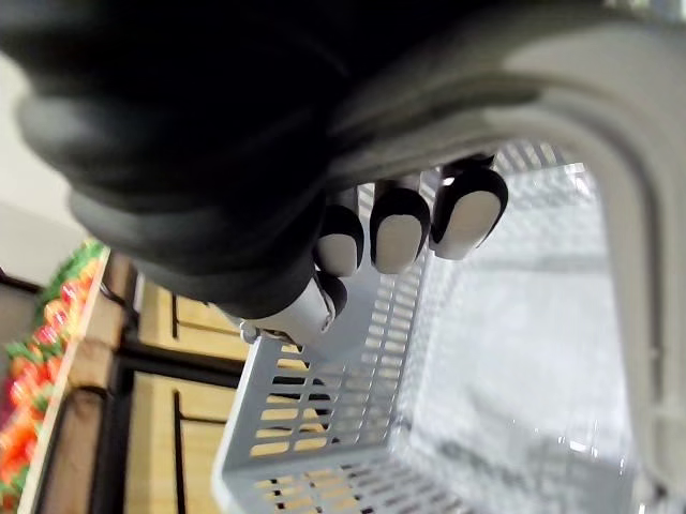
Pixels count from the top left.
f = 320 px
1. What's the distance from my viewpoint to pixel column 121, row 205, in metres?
0.052
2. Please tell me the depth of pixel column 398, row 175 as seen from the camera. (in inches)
2.8
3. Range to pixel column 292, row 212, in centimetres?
6.3
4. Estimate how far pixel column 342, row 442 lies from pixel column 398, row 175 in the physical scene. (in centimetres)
26.6
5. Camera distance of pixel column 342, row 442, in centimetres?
27.7
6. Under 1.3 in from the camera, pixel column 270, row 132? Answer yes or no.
no
